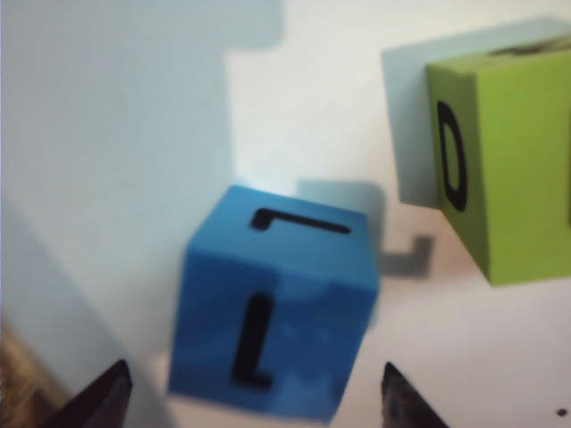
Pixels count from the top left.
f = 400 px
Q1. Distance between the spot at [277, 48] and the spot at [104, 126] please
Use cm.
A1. 7.0 centimetres

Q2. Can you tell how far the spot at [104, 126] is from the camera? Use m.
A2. 0.150 metres

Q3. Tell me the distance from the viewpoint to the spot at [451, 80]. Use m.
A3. 0.105 metres

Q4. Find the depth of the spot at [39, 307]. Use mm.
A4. 182 millimetres

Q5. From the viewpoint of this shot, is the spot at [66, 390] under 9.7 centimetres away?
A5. no

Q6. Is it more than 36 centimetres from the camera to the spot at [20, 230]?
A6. no

